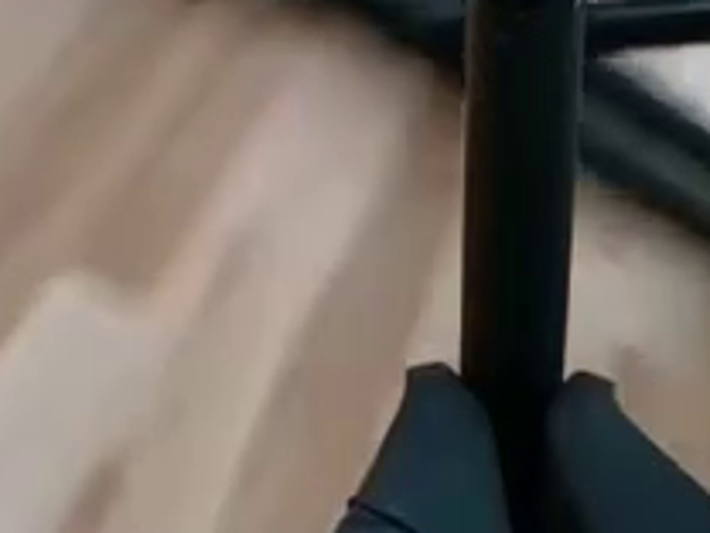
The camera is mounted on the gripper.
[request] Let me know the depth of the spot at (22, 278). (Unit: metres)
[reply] Roughly 0.395 m.
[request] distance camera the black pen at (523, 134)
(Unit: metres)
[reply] Approximately 0.093 m.
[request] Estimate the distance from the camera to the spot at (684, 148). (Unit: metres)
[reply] It's 0.584 m away.
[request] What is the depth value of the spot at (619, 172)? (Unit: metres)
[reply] Approximately 0.564 m.
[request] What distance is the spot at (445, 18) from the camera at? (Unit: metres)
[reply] I'd say 0.541 m.
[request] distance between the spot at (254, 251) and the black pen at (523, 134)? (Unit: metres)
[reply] My estimate is 0.358 m.
